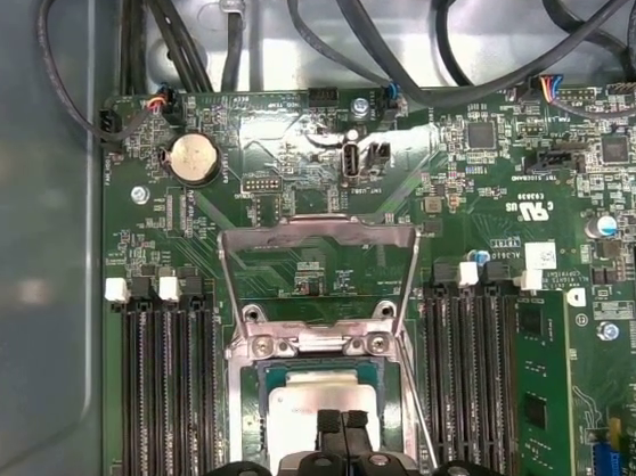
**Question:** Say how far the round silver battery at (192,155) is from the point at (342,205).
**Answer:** 65 millimetres.

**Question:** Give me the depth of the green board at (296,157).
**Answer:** 194 millimetres.

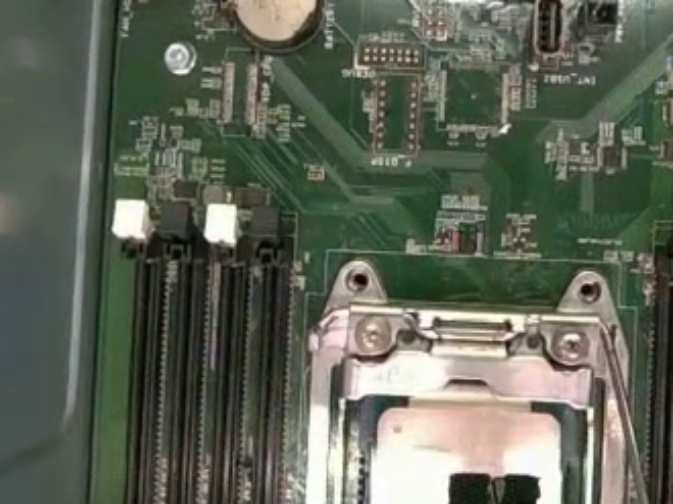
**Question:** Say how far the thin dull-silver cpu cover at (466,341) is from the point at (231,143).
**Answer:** 74 millimetres.

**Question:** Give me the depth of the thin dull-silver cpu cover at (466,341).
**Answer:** 189 millimetres.

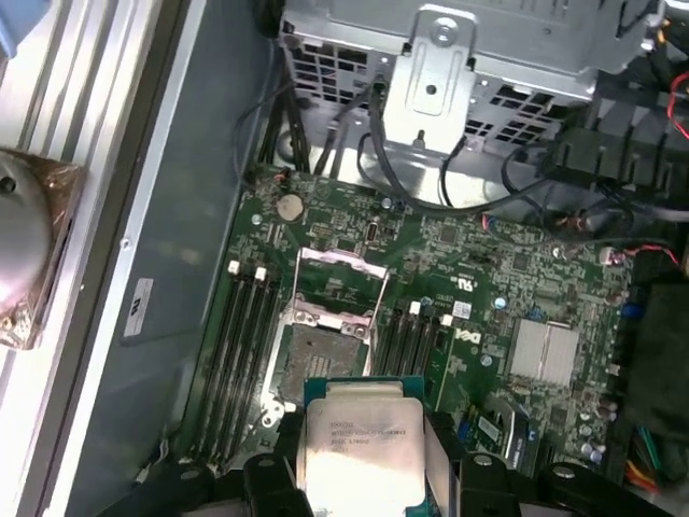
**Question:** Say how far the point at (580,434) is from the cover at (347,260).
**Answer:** 220 millimetres.

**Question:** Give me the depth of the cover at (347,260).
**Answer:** 277 millimetres.

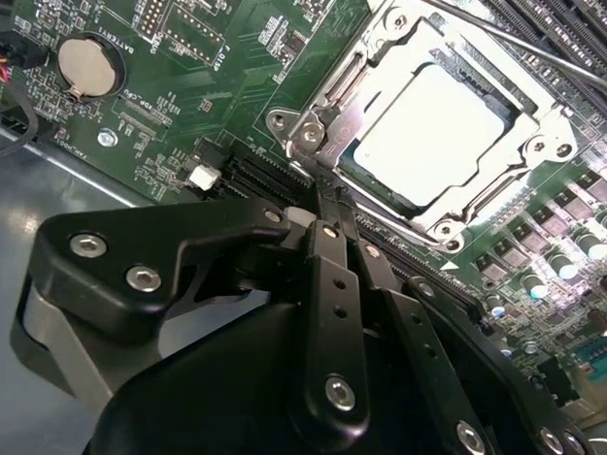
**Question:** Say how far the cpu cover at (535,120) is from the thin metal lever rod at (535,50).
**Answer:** 23 millimetres.

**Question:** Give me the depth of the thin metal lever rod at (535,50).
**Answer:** 127 millimetres.

